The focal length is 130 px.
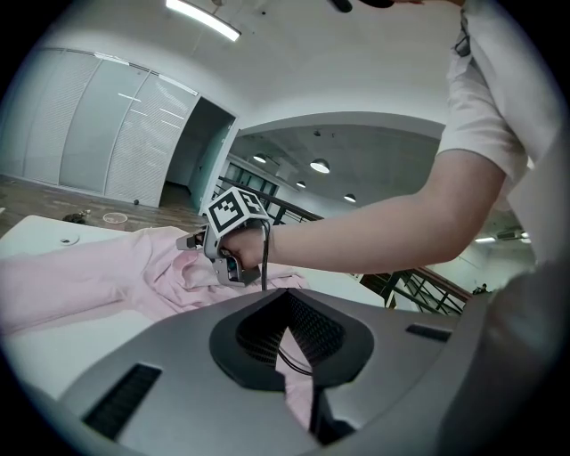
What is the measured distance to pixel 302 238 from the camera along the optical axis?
0.674 ft

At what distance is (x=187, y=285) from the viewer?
0.214m

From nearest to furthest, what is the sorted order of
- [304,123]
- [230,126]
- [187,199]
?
[304,123], [230,126], [187,199]

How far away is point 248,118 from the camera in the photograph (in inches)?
95.11

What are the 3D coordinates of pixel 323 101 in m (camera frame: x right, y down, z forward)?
(0.494, -1.511, 1.272)

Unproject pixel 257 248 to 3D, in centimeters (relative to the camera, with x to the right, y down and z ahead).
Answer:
(-4.3, 4.0, 21.8)

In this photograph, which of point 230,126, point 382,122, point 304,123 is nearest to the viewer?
point 382,122

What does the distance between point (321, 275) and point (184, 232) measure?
0.566m

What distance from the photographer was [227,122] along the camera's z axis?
251.3 centimetres

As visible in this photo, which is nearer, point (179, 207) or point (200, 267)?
point (200, 267)

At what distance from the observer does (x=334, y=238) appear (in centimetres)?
18.7

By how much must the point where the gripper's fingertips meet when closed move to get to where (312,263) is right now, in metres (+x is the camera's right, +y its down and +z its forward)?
(0.037, 0.008, 0.093)

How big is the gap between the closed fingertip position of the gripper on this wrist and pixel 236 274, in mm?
144

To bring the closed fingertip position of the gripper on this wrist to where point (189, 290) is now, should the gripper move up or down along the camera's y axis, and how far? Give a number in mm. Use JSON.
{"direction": "down", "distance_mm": 74}

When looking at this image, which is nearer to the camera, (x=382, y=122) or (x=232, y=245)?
(x=232, y=245)

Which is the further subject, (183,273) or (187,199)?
(187,199)

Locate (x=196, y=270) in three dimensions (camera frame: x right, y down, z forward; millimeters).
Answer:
(-200, 106, 265)

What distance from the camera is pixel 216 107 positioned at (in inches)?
81.53

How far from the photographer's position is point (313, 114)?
1.343 meters

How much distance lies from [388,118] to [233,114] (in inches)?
110.03

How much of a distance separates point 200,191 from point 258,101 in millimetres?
2449

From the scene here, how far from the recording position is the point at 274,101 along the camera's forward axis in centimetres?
193.2

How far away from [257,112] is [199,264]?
10.042ft

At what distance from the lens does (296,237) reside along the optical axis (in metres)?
0.210

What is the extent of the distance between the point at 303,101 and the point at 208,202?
261.9 cm

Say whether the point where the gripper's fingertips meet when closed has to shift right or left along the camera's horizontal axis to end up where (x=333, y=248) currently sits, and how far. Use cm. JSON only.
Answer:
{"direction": "right", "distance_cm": 6.4}

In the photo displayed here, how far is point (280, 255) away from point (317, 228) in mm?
74
